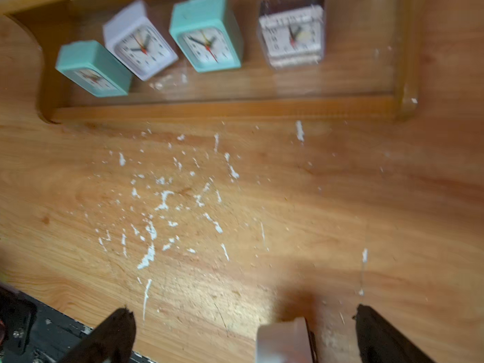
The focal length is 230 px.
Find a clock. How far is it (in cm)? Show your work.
Pixel: (136, 41)
Edges: (117, 58), (159, 27)
Apparent span = sqrt((159 - 117)^2 + (58 - 27)^2) = 52 px
Actual span: about 6.2 cm
Distance = focal length * actual span / apparent span = 230 * 6.2 / 52 = 27.4 cm
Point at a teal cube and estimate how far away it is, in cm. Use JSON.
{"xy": [86, 63], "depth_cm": 27.1}
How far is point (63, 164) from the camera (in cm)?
38.1
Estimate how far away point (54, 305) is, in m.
0.356
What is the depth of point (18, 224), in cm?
40.2
